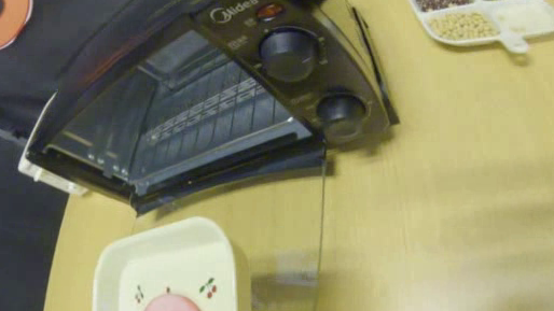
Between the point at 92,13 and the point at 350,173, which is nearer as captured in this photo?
the point at 350,173

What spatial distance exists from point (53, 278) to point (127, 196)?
1.317ft

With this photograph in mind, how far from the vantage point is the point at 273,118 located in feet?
1.072

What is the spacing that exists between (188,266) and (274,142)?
17.1 cm

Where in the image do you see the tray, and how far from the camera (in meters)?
(147, 283), 0.187 meters

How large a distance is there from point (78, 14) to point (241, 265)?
63.4 cm

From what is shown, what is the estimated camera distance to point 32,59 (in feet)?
1.891

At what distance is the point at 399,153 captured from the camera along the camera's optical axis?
28.8 cm

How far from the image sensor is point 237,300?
130 mm

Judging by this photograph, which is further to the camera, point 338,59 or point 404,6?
point 404,6

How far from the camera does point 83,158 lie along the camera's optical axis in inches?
14.22

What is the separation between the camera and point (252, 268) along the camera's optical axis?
11.98 inches

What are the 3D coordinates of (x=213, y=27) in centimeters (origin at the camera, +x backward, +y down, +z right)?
(-19.1, -8.8, -3.4)

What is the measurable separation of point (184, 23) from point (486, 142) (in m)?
0.240

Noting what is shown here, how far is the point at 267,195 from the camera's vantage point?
346mm

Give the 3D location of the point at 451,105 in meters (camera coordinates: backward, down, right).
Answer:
(-0.283, -0.058, 0.157)

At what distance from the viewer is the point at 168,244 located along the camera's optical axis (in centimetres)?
18.4

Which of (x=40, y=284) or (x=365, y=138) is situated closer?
(x=365, y=138)
